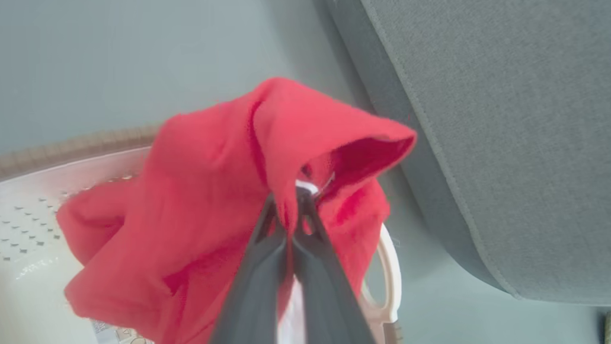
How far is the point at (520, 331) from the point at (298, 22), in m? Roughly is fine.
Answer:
0.69 meters
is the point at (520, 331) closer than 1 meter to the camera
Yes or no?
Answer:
Yes
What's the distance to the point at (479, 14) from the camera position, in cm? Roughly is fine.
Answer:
26 centimeters
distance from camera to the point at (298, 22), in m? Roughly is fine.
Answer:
0.47 meters
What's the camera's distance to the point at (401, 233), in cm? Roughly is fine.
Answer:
45 centimeters
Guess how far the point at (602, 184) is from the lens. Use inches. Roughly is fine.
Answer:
9 inches
